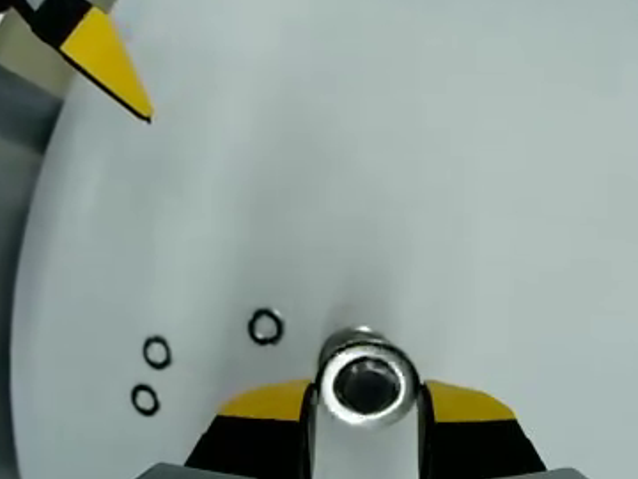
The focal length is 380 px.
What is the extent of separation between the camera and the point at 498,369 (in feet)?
0.573

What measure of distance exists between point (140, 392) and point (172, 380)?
0.023m

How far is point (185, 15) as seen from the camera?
8.61 inches

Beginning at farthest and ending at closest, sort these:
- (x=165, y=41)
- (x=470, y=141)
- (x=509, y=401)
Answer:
(x=165, y=41) > (x=470, y=141) > (x=509, y=401)

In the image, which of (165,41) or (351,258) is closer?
(351,258)

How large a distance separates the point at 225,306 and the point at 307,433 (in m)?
0.112

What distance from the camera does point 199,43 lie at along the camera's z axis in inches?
8.40

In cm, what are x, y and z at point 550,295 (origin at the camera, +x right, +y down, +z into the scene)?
(12.7, 3.3, 17.9)

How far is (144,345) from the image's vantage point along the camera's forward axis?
18.4cm

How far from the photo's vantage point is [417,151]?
0.195 meters

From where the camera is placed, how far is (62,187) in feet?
0.664

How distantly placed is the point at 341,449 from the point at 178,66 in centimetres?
24.3

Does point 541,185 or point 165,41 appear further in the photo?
point 165,41

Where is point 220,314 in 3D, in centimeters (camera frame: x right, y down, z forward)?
(-5.1, 3.9, 18.6)

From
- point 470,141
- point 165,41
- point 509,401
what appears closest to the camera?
point 509,401

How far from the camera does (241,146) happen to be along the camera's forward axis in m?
0.200

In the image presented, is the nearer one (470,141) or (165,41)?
(470,141)

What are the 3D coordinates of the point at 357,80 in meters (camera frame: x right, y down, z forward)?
(0.021, -0.092, 0.204)

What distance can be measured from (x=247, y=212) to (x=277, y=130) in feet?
0.158

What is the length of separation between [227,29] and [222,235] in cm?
13.6

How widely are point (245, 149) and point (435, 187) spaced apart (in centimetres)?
10.4

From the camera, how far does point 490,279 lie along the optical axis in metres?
0.183

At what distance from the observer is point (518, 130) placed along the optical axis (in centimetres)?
19.5
